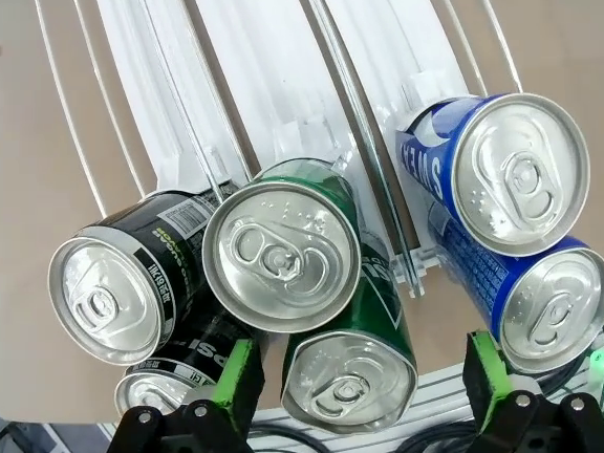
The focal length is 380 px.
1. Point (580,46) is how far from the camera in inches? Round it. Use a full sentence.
The estimated depth of point (580,46) from the camera is 8 inches.
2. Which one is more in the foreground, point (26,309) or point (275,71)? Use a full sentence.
The nearer to the camera, of point (26,309) and point (275,71), is point (275,71).
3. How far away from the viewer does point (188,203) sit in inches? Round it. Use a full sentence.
The photo places point (188,203) at a depth of 7 inches.
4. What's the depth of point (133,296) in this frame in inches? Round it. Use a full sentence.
Point (133,296) appears at a camera distance of 5 inches.
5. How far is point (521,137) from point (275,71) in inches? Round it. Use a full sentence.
In the real scene, point (521,137) and point (275,71) are separated by 7 inches, point to point.
